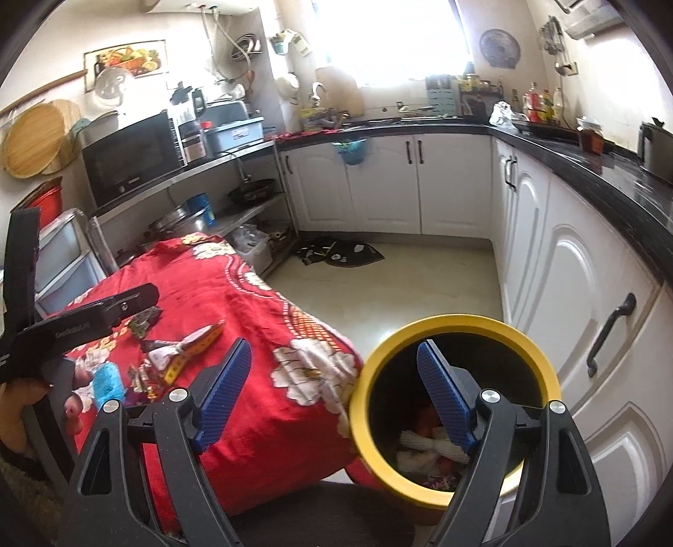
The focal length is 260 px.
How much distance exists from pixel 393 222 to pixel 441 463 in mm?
1354

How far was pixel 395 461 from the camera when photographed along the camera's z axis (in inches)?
14.41

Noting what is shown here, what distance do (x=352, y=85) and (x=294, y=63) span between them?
0.56 meters

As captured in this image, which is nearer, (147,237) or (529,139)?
(529,139)

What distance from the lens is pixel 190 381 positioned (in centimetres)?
27.1

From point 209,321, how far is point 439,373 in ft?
1.21

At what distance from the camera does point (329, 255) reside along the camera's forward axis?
1627 mm

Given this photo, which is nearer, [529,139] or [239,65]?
[529,139]

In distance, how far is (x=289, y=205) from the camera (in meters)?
1.70

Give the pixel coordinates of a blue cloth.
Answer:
(107, 381)

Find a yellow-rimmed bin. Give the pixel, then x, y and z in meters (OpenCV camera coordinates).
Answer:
(458, 332), at (0.186, 0.084, 0.351)

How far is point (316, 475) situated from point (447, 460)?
26.1cm

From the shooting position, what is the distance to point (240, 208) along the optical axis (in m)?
1.49

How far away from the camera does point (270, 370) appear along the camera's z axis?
0.930 ft

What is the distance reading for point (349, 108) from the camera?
5.337 ft

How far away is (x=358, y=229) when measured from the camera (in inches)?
64.44

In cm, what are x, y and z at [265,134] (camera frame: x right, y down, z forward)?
(-45.8, -94.3, 149.1)

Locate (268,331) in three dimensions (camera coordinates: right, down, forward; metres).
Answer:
(-0.086, 0.072, 0.325)

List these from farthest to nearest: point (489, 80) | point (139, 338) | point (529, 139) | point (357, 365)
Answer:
1. point (489, 80)
2. point (529, 139)
3. point (139, 338)
4. point (357, 365)
